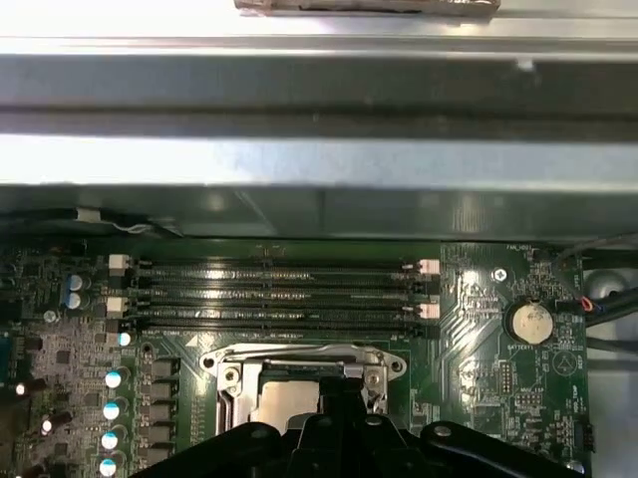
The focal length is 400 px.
Checking: how far is the round coin battery at pixel (528, 322) from my camera right now (m)?
0.193 m

What's the distance between the spot at pixel (244, 292) and the round coin battery at pixel (528, 322) (m)?
0.141 m

In this picture, how far from the camera is the spot at pixel (289, 363) (m)?
0.193 m

